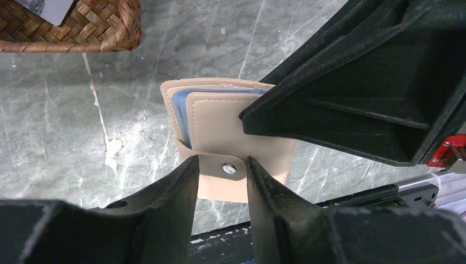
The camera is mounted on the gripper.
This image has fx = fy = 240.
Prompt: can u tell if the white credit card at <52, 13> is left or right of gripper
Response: left

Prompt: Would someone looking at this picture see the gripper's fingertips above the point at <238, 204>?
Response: yes

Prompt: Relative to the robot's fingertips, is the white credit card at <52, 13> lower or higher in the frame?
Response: higher

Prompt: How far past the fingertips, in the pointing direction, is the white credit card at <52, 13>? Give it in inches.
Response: 3.7

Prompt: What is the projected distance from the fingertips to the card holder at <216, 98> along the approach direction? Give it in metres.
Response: 0.011

